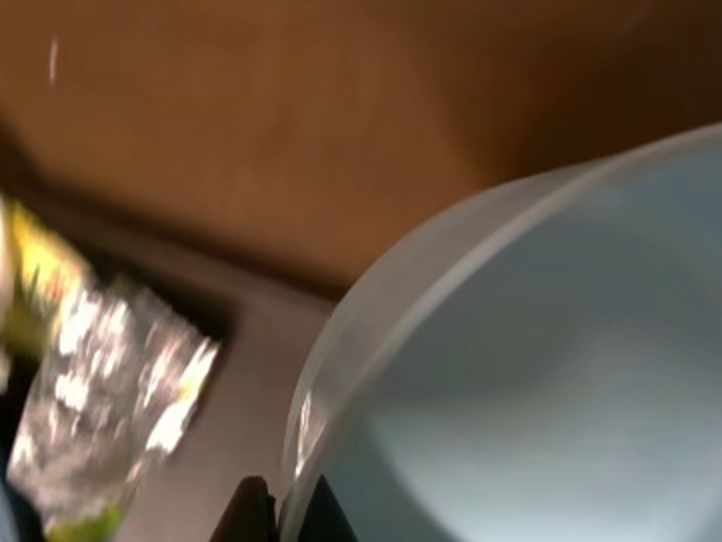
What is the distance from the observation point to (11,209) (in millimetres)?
248

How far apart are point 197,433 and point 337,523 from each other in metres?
0.21

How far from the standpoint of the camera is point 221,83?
27.7cm

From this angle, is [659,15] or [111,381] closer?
[111,381]

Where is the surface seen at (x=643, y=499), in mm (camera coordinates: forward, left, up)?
(146, -59, -49)

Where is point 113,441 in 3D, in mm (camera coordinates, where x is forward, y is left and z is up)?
(248, 100, -69)

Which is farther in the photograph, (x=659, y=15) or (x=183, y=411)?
(x=659, y=15)

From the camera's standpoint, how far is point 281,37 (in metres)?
0.28

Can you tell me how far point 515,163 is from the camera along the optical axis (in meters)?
0.28

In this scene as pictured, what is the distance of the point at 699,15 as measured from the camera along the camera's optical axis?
0.28 meters

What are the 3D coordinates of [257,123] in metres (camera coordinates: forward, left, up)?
(0.277, 0.045, 0.063)

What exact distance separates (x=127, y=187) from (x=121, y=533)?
0.15 m

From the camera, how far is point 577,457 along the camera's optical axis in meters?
0.14

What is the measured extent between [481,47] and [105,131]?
0.16 m

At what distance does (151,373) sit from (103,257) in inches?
2.18

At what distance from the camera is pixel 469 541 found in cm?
14.1

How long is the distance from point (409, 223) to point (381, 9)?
9.1 cm

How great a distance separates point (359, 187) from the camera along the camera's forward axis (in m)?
0.28

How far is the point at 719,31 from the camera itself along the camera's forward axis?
285mm

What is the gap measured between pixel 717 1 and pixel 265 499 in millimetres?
289

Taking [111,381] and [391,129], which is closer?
[111,381]
